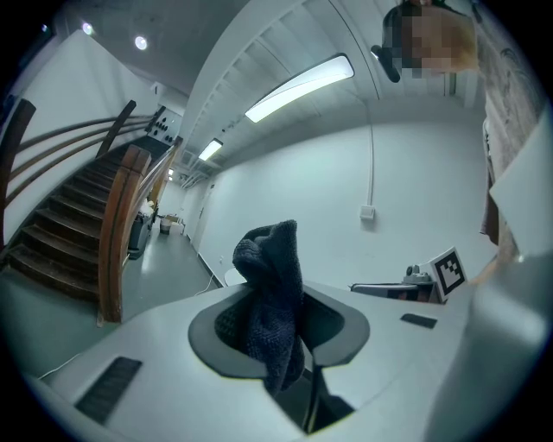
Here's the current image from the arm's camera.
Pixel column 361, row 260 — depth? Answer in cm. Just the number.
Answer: 73.5
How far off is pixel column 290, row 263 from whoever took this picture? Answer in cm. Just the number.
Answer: 7.5
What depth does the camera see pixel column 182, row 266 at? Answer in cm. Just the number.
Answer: 192.8
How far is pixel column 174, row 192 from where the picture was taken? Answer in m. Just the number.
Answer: 4.604
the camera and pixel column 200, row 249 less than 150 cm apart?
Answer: No.
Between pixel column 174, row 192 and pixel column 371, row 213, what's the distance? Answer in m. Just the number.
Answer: 6.277
